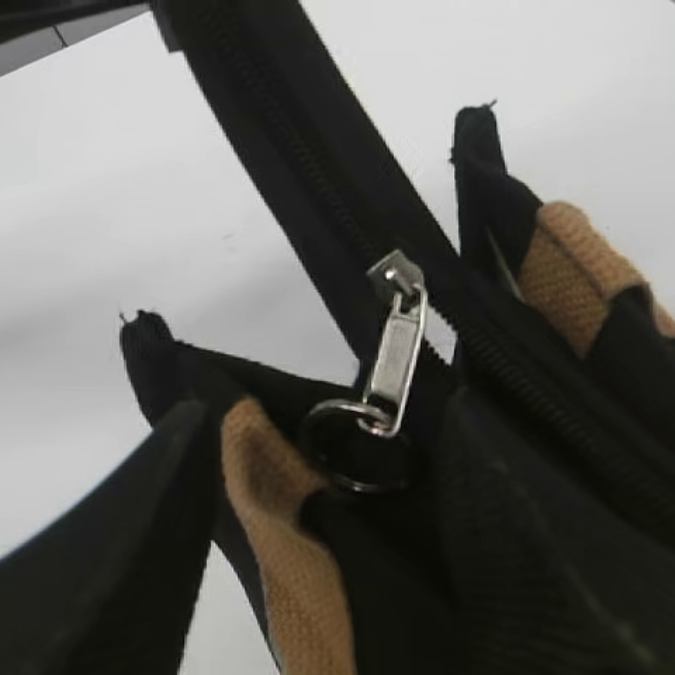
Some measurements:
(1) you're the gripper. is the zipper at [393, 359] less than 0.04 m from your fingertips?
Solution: yep
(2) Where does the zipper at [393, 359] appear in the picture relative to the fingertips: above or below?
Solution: above
